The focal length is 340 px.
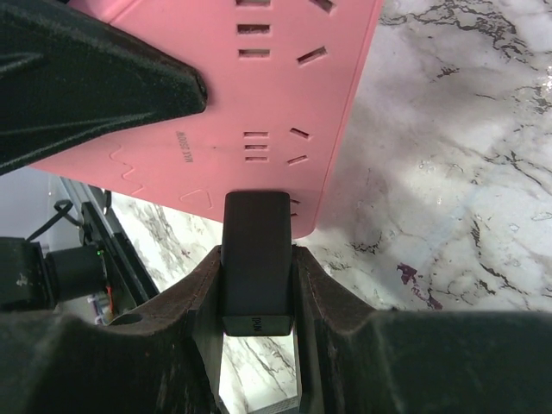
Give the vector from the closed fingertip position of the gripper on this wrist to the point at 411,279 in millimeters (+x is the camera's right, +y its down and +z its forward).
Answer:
(66, 12, 3)

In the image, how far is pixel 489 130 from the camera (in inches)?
4.85

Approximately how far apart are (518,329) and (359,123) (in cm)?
13.9

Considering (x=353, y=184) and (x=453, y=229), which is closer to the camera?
(x=453, y=229)

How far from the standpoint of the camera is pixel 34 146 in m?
0.091

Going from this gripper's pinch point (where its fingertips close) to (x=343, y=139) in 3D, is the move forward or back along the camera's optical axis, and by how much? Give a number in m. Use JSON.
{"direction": "forward", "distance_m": 0.019}

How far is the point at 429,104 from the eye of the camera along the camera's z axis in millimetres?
137

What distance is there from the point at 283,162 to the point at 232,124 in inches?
0.95

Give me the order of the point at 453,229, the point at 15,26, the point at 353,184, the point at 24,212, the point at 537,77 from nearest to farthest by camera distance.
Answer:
the point at 15,26 → the point at 537,77 → the point at 453,229 → the point at 353,184 → the point at 24,212

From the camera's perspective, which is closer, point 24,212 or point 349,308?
point 349,308

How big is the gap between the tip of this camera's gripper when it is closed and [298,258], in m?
0.028

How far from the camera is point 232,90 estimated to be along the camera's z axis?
90 mm

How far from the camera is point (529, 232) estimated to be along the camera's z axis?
0.119m

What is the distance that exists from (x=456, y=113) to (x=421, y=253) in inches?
2.33

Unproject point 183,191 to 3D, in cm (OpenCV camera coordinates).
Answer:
(-3.7, -0.7, 13.0)

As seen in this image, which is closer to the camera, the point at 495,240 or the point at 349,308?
the point at 349,308

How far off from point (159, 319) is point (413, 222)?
11.5cm

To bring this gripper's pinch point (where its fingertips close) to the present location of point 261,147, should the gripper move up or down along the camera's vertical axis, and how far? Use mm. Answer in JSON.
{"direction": "up", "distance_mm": 40}

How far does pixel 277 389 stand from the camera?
229mm

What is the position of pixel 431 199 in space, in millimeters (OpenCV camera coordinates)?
(64, -4, 141)

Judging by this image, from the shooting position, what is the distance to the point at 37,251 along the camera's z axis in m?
0.385

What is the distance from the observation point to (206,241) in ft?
0.881

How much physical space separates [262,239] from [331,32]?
0.234 ft

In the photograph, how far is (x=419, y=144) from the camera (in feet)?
0.466

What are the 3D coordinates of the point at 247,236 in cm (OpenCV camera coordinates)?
(-1.2, 1.0, 12.4)

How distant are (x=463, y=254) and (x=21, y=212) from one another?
0.747 metres

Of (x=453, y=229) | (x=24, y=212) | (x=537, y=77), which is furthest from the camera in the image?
(x=24, y=212)
